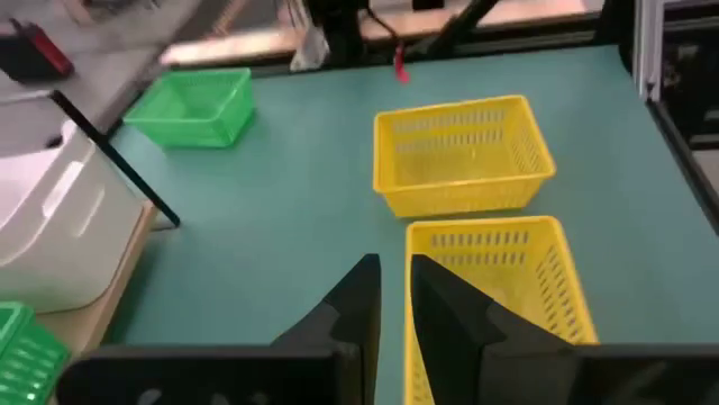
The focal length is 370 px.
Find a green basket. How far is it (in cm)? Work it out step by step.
Location: (188, 107)
Edge pixels: (133, 108), (253, 108)
Apparent size = 253 - 133 = 120 px
Physical size ≈ 16.3 cm
Distance from the camera = focal length · physical size / apparent size = 370 · 16.3 / 120 = 50.3 cm
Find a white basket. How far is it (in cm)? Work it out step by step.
Location: (71, 207)
Edge pixels: (70, 123), (70, 308)
Apparent size = 308 - 123 = 185 px
Physical size ≈ 15.6 cm
Distance from the camera = focal length · physical size / apparent size = 370 · 15.6 / 185 = 31.2 cm
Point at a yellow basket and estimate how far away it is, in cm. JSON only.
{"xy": [508, 253], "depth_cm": 29.8}
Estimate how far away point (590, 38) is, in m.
0.480
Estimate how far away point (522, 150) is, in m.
0.352
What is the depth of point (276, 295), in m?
0.339
